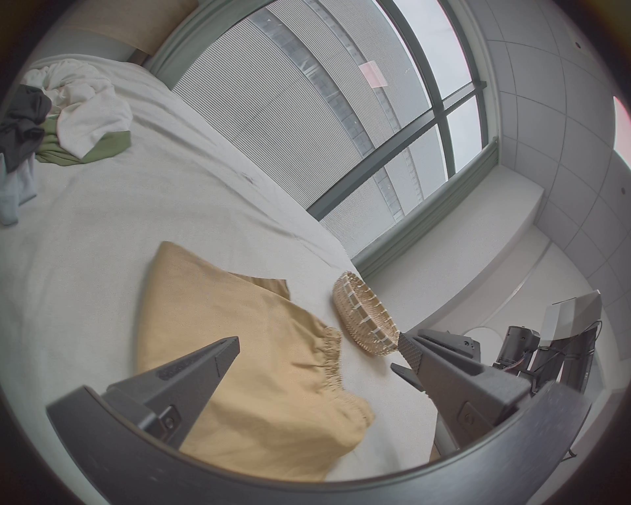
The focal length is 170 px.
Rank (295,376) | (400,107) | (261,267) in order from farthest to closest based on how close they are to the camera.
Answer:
(400,107)
(261,267)
(295,376)

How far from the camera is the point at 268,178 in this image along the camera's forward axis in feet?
3.07

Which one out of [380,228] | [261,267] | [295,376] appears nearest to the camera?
[295,376]

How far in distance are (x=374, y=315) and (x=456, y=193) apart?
6.399 feet

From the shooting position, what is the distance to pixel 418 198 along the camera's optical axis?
5.249 ft

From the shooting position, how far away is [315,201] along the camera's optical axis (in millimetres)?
1394

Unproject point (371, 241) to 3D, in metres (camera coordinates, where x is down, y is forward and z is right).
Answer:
(-0.123, 1.757, 0.603)

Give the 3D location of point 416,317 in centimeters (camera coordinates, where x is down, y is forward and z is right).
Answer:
(67.8, 155.9, 107.4)

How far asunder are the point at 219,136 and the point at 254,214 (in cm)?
58.9

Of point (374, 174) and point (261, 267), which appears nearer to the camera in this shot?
point (261, 267)

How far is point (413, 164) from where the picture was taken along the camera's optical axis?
4.377ft

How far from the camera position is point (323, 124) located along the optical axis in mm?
1015

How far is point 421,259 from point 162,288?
2.09 meters

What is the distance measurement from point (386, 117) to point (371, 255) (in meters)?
1.28

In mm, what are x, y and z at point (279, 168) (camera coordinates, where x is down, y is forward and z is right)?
(-592, 1108, -248)

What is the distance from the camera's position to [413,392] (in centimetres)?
42.5

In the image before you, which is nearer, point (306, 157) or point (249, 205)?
point (249, 205)

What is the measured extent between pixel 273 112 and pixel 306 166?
446 mm

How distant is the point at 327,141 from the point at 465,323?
254.9 cm

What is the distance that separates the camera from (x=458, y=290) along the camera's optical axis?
1410mm

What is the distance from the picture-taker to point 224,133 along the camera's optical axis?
0.82 m

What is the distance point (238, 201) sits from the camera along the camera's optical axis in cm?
39.0
